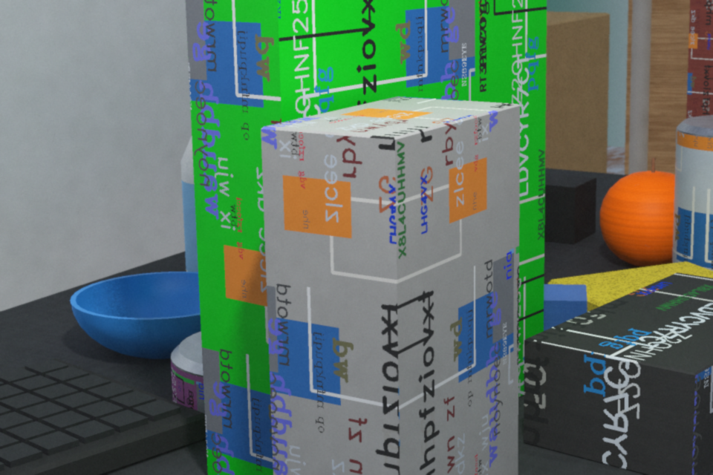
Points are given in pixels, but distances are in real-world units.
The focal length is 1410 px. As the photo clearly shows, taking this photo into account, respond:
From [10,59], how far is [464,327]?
1.918 feet

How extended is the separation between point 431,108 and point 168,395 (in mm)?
254

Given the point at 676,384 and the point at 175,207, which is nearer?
the point at 676,384

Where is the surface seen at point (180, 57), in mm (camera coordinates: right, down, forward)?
(-149, -152, 1188)

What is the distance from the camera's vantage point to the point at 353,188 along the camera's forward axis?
0.51m

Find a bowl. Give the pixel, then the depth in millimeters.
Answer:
[140, 303], 853 millimeters

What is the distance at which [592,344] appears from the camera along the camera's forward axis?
25.05 inches

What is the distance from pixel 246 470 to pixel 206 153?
138 mm

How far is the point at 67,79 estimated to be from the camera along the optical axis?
42.45 inches

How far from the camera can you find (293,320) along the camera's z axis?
533 millimetres

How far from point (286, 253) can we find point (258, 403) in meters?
0.09

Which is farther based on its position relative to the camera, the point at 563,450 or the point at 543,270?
the point at 543,270

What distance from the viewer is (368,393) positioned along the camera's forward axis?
521 mm

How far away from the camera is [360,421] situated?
0.53 metres

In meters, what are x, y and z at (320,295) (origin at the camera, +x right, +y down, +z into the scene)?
(-0.013, 0.022, 0.524)

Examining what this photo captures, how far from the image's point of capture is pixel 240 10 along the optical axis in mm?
559

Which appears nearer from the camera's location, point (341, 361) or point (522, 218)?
point (341, 361)

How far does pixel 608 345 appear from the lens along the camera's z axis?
63.5cm
